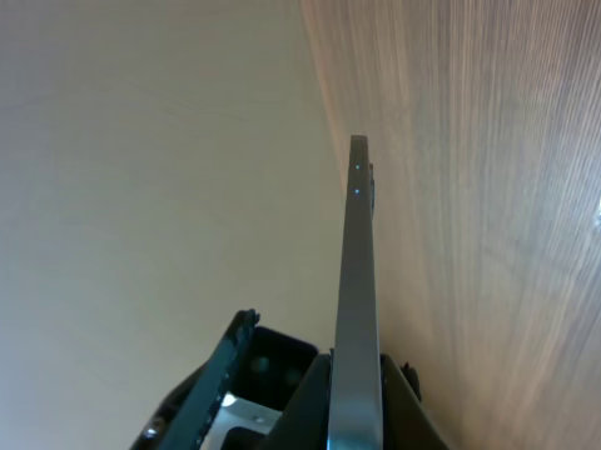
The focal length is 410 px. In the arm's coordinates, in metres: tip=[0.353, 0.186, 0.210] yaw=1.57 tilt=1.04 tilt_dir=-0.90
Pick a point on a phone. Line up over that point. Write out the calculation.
Phone: at (357, 250)
Where the gripper would land: right of the picture
Error right in the picture ≈ -0.021 m
Error up in the picture ≈ 0.009 m
Picture right, in the arm's axes = (cos(yaw), sin(yaw)) = (cos(1.57), sin(1.57)) = (0.001, 1.000)
Picture up, in the arm's axes = (-sin(yaw), cos(yaw)) = (-1.000, 0.001)
Move = error right * picture right + error up * picture up = -0.021 * (0.001, 1.000) + 0.009 * (-1.000, 0.001) = (-0.009, -0.021) m
New position = tip + move = (0.353, 0.186) + (-0.009, -0.021) = (0.344, 0.165) m
Distance to move = sqrt((-0.009)^2 + (-0.021)^2) = 0.023 m
Lined up already (within 0.02 m)? 0.023 >= 0.02, so no
